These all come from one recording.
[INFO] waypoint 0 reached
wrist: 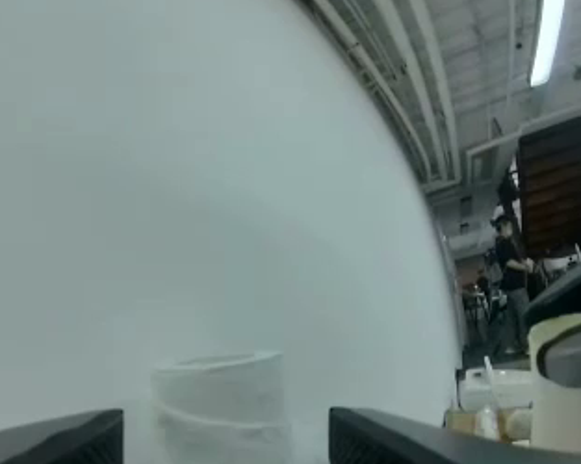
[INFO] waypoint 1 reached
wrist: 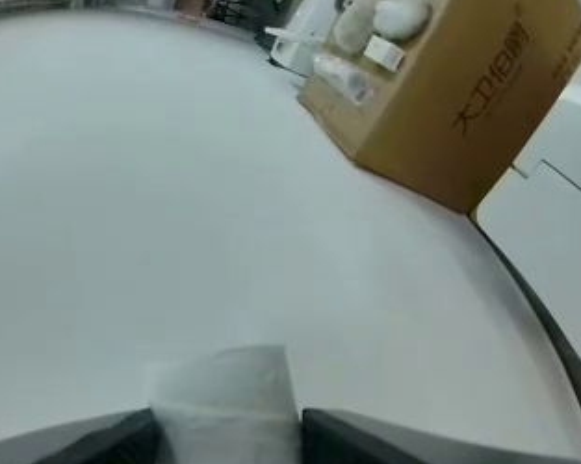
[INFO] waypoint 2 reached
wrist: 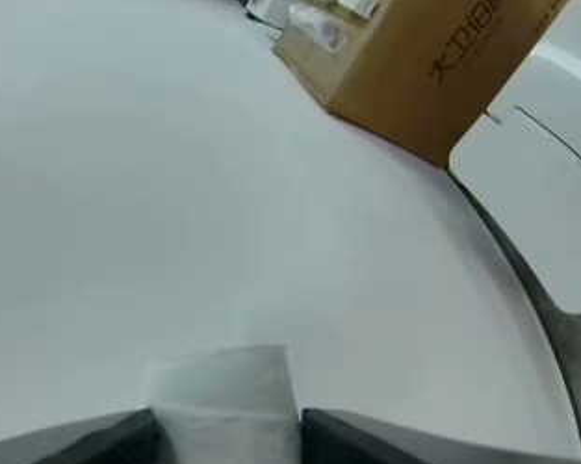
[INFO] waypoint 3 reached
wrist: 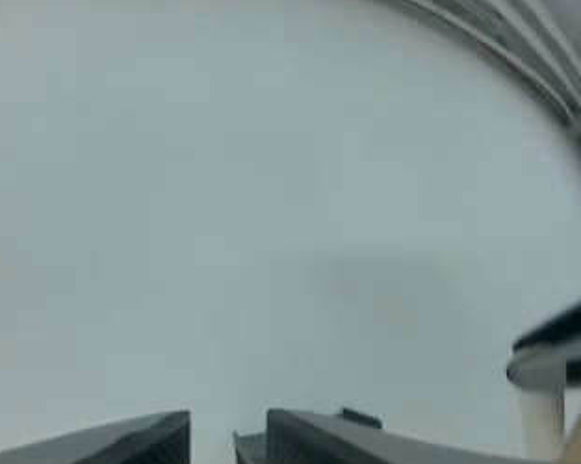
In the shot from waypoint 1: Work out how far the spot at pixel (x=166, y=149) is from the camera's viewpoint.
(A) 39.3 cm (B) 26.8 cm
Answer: (A)
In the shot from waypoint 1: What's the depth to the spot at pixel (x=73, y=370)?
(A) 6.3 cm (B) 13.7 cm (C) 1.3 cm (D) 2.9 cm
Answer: (B)
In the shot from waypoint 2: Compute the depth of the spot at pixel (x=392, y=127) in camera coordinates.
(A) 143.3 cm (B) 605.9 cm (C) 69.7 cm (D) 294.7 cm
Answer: (C)
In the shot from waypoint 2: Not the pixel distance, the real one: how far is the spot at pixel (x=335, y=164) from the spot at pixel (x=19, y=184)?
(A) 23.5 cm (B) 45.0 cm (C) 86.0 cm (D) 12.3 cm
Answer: (B)
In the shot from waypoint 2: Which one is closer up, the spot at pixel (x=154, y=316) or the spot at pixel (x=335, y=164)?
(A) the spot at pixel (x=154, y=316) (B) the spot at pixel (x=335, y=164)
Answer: (A)
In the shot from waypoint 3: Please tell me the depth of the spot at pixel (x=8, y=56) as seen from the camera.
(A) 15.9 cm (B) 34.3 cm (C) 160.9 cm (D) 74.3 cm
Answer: (B)
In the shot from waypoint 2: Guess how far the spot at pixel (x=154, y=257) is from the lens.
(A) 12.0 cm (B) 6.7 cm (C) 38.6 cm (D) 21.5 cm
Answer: (D)
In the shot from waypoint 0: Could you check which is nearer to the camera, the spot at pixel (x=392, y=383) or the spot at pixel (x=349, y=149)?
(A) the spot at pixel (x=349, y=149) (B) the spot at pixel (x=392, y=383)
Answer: (B)
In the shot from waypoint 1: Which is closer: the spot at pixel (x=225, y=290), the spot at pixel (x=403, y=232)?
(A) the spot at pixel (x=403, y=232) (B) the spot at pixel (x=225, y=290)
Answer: (B)
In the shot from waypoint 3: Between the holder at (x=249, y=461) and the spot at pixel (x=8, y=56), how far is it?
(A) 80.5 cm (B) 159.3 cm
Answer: (A)
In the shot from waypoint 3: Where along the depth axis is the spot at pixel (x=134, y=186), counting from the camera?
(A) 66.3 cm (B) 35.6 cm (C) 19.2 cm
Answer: (B)
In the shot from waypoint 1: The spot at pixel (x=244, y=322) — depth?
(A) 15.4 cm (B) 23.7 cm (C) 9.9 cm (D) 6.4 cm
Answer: (B)
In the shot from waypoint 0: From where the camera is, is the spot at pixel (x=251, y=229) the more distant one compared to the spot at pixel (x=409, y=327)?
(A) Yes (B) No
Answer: (B)
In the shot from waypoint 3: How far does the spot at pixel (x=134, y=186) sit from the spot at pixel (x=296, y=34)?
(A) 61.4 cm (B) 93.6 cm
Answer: (A)
